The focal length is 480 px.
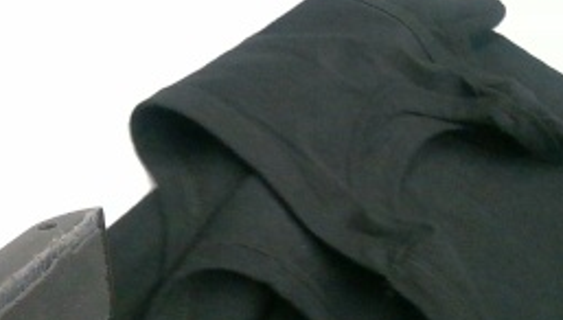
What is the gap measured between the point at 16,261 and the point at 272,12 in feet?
0.910

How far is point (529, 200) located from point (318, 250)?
0.150 m

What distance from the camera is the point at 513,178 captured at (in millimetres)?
278

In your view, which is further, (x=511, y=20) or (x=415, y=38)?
(x=511, y=20)

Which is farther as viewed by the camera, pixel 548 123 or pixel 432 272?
pixel 548 123

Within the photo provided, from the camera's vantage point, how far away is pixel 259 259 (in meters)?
0.175

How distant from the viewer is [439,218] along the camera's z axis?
0.246m

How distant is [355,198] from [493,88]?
0.119 metres

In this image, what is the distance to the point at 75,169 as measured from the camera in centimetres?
21.7

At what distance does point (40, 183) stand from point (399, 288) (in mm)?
157

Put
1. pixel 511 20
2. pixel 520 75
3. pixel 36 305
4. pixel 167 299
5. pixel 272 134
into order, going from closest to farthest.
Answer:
pixel 36 305 → pixel 167 299 → pixel 272 134 → pixel 520 75 → pixel 511 20

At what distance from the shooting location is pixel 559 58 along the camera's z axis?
381mm

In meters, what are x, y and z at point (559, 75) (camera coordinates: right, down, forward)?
(0.213, -0.065, 0.360)

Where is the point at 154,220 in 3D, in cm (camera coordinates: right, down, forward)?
(-5.2, 2.5, 19.6)

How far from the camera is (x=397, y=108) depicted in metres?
0.258

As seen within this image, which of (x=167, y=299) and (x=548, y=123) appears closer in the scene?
(x=167, y=299)

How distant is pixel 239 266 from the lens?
0.170m

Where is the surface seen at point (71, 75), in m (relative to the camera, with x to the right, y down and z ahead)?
(-0.107, -0.042, 0.249)

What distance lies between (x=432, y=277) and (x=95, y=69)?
196 mm

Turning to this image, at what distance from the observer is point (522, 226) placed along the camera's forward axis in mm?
257

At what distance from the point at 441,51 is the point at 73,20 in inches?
8.52

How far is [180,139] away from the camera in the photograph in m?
0.223

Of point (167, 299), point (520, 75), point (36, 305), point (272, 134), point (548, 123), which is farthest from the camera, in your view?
point (520, 75)
